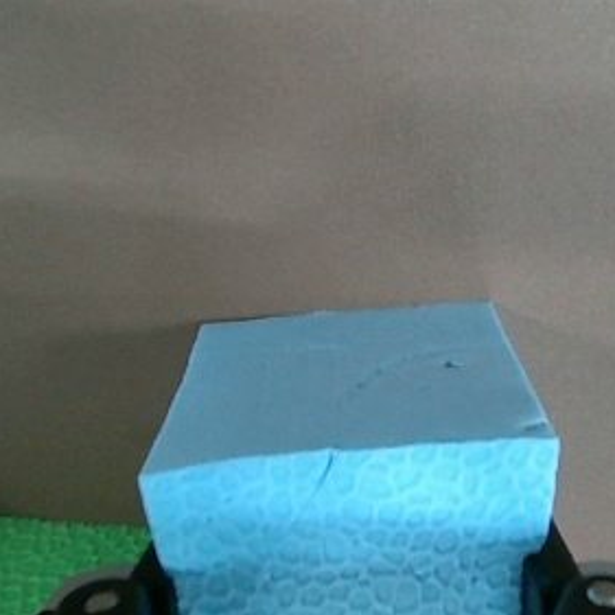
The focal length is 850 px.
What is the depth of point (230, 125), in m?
0.16
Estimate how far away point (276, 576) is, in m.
0.12
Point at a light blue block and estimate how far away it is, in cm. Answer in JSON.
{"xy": [349, 476], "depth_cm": 11.8}
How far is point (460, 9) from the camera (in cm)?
15.9
